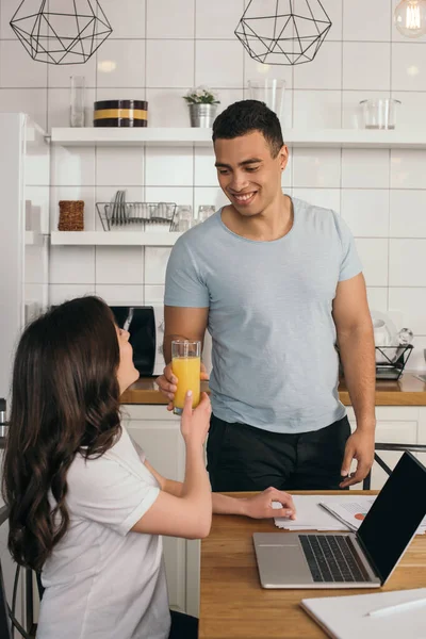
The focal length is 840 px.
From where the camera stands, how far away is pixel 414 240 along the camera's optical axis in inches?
135

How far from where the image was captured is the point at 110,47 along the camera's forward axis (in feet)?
11.2

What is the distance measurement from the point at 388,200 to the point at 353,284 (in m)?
1.46

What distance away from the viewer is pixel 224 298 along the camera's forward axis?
202cm

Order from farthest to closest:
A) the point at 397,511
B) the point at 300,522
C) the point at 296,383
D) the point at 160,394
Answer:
1. the point at 160,394
2. the point at 296,383
3. the point at 300,522
4. the point at 397,511

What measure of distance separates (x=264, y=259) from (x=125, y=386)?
2.14ft

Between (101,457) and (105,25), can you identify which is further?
(105,25)

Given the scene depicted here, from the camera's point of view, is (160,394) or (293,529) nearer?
(293,529)

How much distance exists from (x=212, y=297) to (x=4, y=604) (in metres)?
1.01

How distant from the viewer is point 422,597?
122 centimetres

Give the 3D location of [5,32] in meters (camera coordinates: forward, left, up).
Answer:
(3.41, 0.85, 1.17)

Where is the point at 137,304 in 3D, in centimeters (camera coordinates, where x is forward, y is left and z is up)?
(345, 31, 6)

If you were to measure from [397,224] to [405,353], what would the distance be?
550mm

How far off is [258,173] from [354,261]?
34 cm

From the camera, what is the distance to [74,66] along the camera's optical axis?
3.42 m

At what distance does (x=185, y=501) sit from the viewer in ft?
4.52

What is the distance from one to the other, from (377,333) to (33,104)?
1679 millimetres

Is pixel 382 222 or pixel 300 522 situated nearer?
pixel 300 522

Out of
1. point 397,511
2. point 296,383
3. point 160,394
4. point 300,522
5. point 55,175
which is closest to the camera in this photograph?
point 397,511

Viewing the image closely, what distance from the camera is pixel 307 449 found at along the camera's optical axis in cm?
199

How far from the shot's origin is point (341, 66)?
134 inches

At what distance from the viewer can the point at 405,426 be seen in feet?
9.53

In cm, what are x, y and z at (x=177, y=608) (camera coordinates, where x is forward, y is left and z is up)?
(292, 12, -101)
